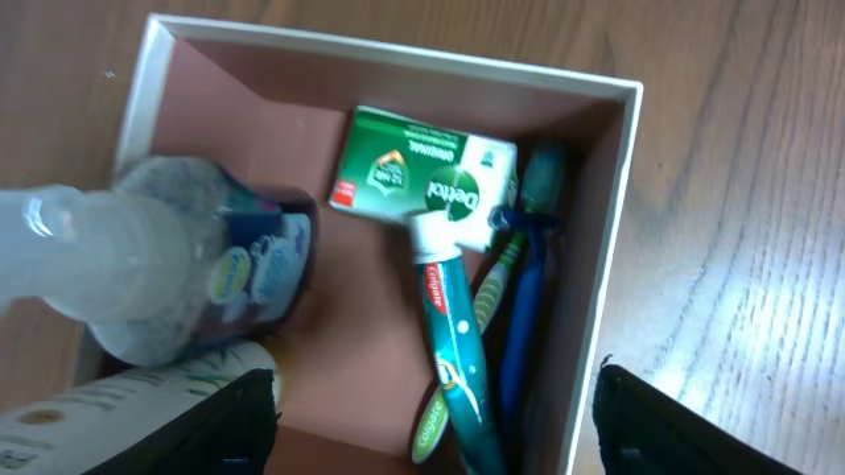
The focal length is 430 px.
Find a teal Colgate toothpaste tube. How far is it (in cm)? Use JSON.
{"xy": [446, 297], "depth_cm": 20.3}
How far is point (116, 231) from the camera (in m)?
0.12
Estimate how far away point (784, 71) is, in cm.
22.6
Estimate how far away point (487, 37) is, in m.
0.25
